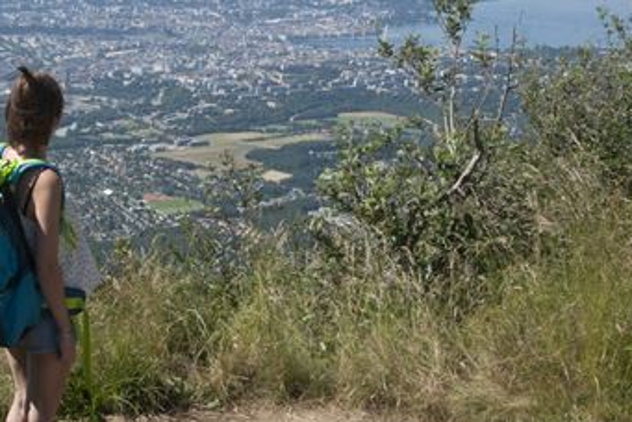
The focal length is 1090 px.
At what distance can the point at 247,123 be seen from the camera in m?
21.5

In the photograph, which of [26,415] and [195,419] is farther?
[195,419]

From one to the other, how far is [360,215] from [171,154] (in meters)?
11.8

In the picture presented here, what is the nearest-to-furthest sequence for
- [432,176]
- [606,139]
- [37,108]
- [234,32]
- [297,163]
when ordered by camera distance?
[37,108], [432,176], [606,139], [297,163], [234,32]

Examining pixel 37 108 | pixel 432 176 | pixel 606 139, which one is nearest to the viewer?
pixel 37 108

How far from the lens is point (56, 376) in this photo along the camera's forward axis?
358 centimetres

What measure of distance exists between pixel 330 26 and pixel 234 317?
26516 mm

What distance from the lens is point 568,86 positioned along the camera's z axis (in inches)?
340

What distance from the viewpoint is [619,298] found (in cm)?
457

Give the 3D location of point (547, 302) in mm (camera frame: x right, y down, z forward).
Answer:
(973, 386, 4686)

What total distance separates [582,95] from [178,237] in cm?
416

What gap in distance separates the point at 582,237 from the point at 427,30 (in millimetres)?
3288

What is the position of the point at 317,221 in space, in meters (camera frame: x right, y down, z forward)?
(0.01, 0.05, 5.57)

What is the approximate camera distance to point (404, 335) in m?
4.81

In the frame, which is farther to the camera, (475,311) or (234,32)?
(234,32)

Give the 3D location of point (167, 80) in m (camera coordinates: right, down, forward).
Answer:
(-3.80, -3.36, 27.60)

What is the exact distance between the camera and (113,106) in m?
23.9

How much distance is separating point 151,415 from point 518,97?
5.50 metres

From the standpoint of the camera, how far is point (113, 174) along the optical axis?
47.0ft

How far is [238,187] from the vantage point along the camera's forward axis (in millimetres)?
5804

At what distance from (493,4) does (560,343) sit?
19146 mm

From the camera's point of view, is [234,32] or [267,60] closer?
[267,60]

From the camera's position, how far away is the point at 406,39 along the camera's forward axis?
241 inches
